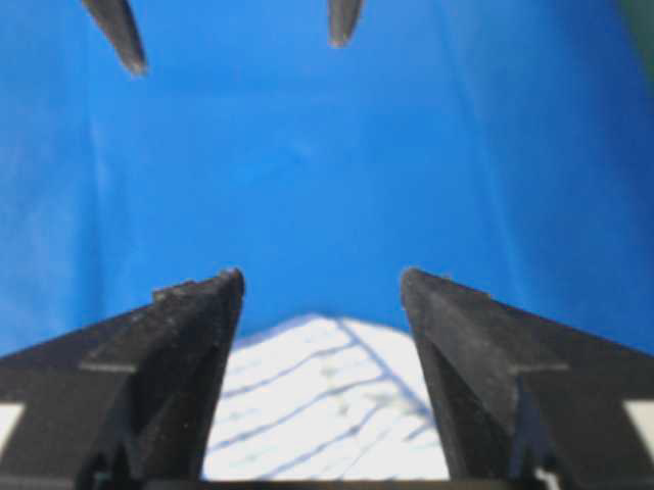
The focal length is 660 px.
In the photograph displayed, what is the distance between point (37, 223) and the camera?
0.452 metres

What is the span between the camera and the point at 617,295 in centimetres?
44.4

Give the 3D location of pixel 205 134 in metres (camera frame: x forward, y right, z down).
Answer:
(0.471, -0.083, -0.085)

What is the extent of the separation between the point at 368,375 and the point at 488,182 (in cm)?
17.2

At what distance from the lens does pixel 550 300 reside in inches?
17.56

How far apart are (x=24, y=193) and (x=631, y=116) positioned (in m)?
0.437

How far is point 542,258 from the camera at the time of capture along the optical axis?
456 mm

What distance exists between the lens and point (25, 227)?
45.1cm

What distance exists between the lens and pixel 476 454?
122 mm

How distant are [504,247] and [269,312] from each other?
16.7 centimetres

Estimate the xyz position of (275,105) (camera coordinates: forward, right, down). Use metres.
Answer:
(0.483, -0.035, -0.108)

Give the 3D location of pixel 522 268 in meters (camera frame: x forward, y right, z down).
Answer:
(0.453, 0.136, 0.010)

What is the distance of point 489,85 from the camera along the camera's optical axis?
504mm

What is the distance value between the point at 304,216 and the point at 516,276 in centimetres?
15.1

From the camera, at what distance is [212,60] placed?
487 mm

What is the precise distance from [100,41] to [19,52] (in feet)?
0.193

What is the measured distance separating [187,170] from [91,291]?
104 mm

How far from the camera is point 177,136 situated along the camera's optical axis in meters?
0.467
